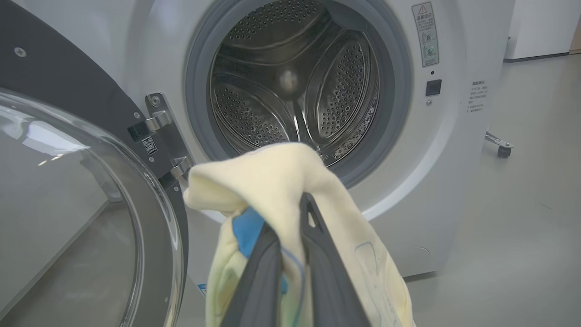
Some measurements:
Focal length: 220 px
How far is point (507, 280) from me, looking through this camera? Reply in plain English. 554 millimetres from the camera.
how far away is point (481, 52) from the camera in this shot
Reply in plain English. The camera is 286 millimetres from point (481, 52).
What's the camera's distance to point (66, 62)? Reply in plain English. Looks like 198 millimetres.
